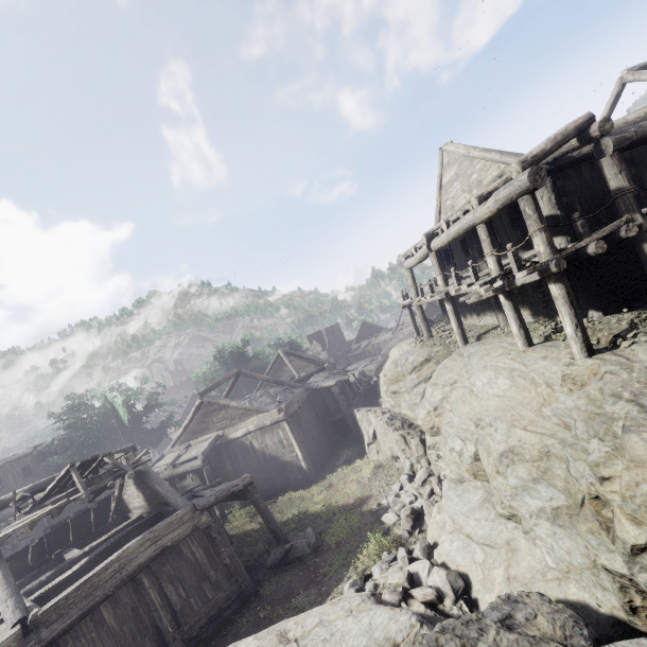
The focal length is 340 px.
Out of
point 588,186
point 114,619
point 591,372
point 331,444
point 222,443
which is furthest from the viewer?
point 331,444

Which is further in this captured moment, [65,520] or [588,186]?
[65,520]

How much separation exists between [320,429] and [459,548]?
1672 centimetres

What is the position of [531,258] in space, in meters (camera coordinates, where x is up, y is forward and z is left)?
(2.08, 10.77, -6.68)

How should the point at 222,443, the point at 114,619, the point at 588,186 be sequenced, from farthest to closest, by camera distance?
the point at 222,443
the point at 588,186
the point at 114,619

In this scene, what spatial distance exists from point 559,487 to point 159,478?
1348cm

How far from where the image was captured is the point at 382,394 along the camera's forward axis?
868 inches

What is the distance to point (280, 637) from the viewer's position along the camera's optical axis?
7916 mm

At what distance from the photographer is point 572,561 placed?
21.6ft

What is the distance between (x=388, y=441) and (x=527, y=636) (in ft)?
37.4

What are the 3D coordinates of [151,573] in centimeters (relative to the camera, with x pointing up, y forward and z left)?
(-767, 1057, 529)

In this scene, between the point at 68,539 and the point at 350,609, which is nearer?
the point at 350,609

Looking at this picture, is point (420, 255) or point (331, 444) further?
point (331, 444)

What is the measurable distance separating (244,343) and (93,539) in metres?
30.0

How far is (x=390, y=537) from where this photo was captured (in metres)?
11.6

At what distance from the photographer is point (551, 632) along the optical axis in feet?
17.0

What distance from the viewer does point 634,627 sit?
18.1ft

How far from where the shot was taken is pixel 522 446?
27.5 feet

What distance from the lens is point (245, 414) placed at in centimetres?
2154

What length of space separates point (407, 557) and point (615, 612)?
4.80 m

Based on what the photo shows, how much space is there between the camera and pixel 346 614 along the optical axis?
7.92 metres

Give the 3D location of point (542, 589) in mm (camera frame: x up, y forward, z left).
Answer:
(-5298, 6771, -4364)

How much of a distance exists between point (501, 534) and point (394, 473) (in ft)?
29.9
